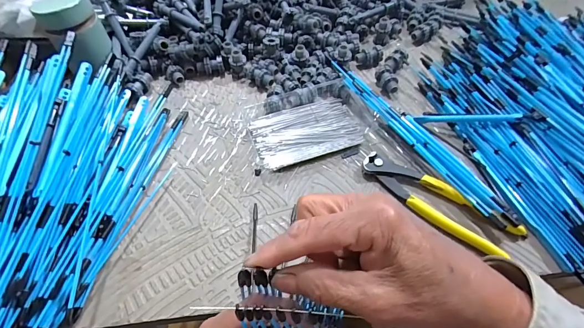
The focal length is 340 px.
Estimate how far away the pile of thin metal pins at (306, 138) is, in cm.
42.1
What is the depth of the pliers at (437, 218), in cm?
34.7
